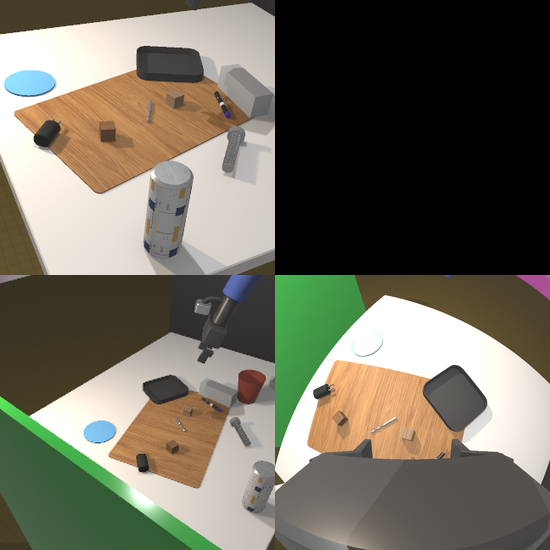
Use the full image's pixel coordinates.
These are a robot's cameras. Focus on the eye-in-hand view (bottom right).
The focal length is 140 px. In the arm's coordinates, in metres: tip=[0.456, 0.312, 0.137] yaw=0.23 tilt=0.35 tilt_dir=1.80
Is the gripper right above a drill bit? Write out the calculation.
Drill bit: at (384, 423)
Spot straight below the gripper: (411, 442)
Offset right in the picture ≈ -0.064 m
Offset up in the picture ≈ 0.045 m
Picture right, in the arm's axes = (cos(yaw), sin(yaw)) = (cos(0.23), sin(0.23)) = (0.974, 0.228)
Picture up, in the arm's axes = (-sin(yaw), cos(yaw)) = (-0.228, 0.974)
Move = offset right × picture right + offset up × picture up = -0.064 × (0.974, 0.228) + 0.045 × (-0.228, 0.974) = (-0.073, 0.029) m
Target = tip + move = (0.456, 0.312) + (-0.073, 0.029) = (0.383, 0.341) m
Distance to move = √((-0.073)² + 0.029²) = 0.079 m
Lined up (within 0.02 m)? 0.079 ≥ 0.02, so no
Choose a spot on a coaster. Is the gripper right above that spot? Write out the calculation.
Coaster: at (366, 343)
Spot straight below the gripper: (411, 442)
Offset right in the picture ≈ -0.136 m
Offset up in the picture ≈ 0.289 m
Picture right, in the arm's axes = (cos(yaw), sin(yaw)) = (cos(0.23), sin(0.23)) = (0.974, 0.228)
Picture up, in the arm's axes = (-sin(yaw), cos(yaw)) = (-0.228, 0.974)
Move = offset right × picture right + offset up × picture up = -0.136 × (0.974, 0.228) + 0.289 × (-0.228, 0.974) = (-0.198, 0.250) m
Target = tip + move = (0.456, 0.312) + (-0.198, 0.250) = (0.258, 0.562) m
Distance to move = √((-0.198)² + 0.250²) = 0.319 m
Lined up (within 0.02 m)? 0.319 ≥ 0.02, so no
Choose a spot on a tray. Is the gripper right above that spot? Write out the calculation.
Tray: at (455, 397)
Spot straight below the gripper: (411, 442)
Offset right in the picture ≈ 0.112 m
Offset up in the picture ≈ 0.113 m
Picture right, in the arm's axes = (cos(yaw), sin(yaw)) = (cos(0.23), sin(0.23)) = (0.974, 0.228)
Picture up, in the arm's axes = (-sin(yaw), cos(yaw)) = (-0.228, 0.974)
Move = offset right × picture right + offset up × picture up = 0.112 × (0.974, 0.228) + 0.113 × (-0.228, 0.974) = (0.083, 0.136) m
Target = tip + move = (0.456, 0.312) + (0.083, 0.136) = (0.539, 0.448) m
Distance to move = √(0.083² + 0.136²) = 0.159 m
Lined up (within 0.02 m)? 0.159 ≥ 0.02, so no
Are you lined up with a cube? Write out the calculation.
Cube: at (407, 433)
Spot straight below the gripper: (411, 442)
Offset right in the picture ≈ -0.009 m
Offset up in the picture ≈ 0.023 m
Picture right, in the arm's axes = (cos(yaw), sin(yaw)) = (cos(0.23), sin(0.23)) = (0.974, 0.228)
Picture up, in the arm's axes = (-sin(yaw), cos(yaw)) = (-0.228, 0.974)
Move = offset right × picture right + offset up × picture up = -0.009 × (0.974, 0.228) + 0.023 × (-0.228, 0.974) = (-0.014, 0.020) m
Target = tip + move = (0.456, 0.312) + (-0.014, 0.020) = (0.442, 0.332) m
Distance to move = √((-0.014)² + 0.020²) = 0.024 m
Lined up (within 0.02 m)? 0.024 ≥ 0.02, so no
